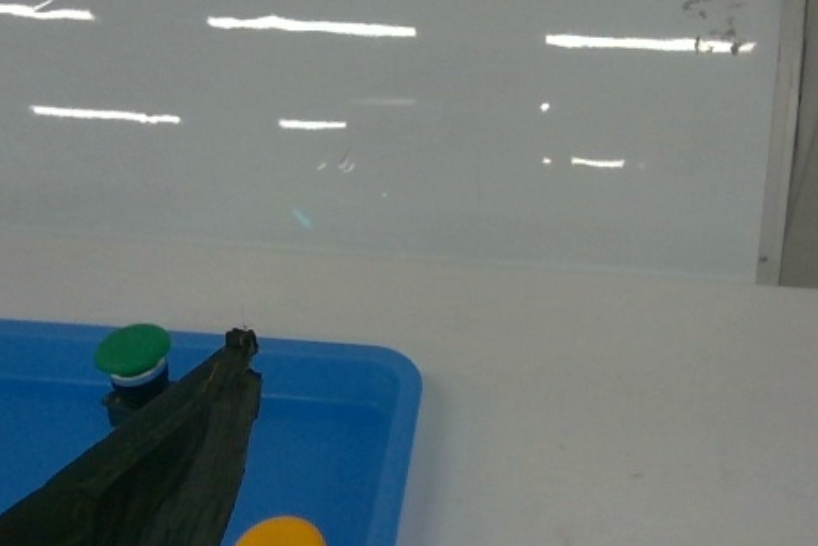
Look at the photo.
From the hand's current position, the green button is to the left.
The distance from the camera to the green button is 15 inches.
